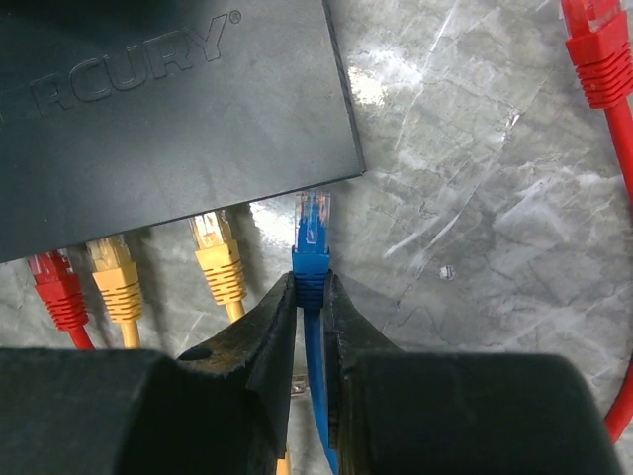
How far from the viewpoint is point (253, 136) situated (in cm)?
12.0

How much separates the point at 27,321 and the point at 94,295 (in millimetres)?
40

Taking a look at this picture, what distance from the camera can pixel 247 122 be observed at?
0.119 metres

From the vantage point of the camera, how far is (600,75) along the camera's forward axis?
4.24 inches

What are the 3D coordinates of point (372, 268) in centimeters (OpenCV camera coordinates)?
(1.8, 1.3, 14.7)

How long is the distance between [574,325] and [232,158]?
0.437 ft

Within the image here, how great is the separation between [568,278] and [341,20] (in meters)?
0.120

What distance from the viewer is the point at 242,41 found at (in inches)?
4.49

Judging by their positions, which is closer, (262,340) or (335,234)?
(262,340)

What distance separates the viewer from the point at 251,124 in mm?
119

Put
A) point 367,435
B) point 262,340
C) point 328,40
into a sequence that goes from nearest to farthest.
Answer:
1. point 367,435
2. point 262,340
3. point 328,40

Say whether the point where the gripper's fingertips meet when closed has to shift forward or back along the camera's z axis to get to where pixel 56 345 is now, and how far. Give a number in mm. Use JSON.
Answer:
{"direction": "forward", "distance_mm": 31}

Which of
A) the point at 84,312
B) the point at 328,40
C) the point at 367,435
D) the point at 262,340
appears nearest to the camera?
the point at 367,435

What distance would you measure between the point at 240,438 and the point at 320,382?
0.282ft

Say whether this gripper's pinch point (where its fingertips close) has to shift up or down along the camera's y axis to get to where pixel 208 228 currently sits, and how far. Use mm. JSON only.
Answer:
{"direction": "up", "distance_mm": 21}

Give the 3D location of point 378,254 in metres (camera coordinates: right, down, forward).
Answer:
(0.020, 0.007, 0.146)

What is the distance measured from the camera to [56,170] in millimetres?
133

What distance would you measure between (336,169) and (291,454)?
129 millimetres

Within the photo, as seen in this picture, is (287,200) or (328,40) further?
(287,200)

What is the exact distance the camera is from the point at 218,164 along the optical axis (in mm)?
123

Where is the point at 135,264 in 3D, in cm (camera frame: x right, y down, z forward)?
(-7.5, 1.2, 15.5)

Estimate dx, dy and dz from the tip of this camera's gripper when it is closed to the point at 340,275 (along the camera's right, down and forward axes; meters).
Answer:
(0.012, -0.003, 0.001)

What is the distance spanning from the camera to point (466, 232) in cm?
13.9

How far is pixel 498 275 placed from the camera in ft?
0.461

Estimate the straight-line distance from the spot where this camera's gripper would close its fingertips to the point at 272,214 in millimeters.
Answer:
30

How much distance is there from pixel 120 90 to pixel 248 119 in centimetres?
4.4
